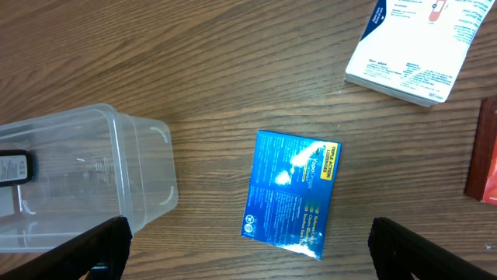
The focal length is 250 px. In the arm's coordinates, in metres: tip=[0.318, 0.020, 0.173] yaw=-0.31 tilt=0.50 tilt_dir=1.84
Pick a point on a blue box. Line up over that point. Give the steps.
Blue box: pixel (296, 160)
Where the gripper would land: (292, 173)
Gap right in the picture ≈ 0.004 m
Gap up in the picture ≈ 0.012 m
Picture right, in the arm's axes = (cos(yaw), sin(yaw)) = (cos(-0.31), sin(-0.31)) = (0.952, -0.305)
Picture up, in the arm's axes = (-sin(yaw), cos(yaw)) = (0.305, 0.952)
Move = gap right · picture right + gap up · picture up = 0.004 · (0.952, -0.305) + 0.012 · (0.305, 0.952) = (0.007, 0.010) m
Target = tip + move = (0.318, 0.020) + (0.007, 0.010) = (0.325, 0.030) m
Length of the move = √(0.007² + 0.010²) = 0.012 m
Lined up before the move (within 0.02 m)? 0.012 < 0.02, so yes
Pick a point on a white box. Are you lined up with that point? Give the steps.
White box: pixel (413, 47)
Where the gripper would land: (292, 173)
Gap right in the picture ≈ 0.098 m
Gap up in the picture ≈ 0.108 m
Picture right, in the arm's axes = (cos(yaw), sin(yaw)) = (cos(-0.31), sin(-0.31)) = (0.952, -0.305)
Picture up, in the arm's axes = (-sin(yaw), cos(yaw)) = (0.305, 0.952)
Move = gap right · picture right + gap up · picture up = 0.098 · (0.952, -0.305) + 0.108 · (0.305, 0.952) = (0.126, 0.073) m
Target = tip + move = (0.318, 0.020) + (0.126, 0.073) = (0.444, 0.093) m
Length of the move = √(0.126² + 0.073²) = 0.146 m
Lined up (within 0.02 m)? 0.146 ≥ 0.02, so no
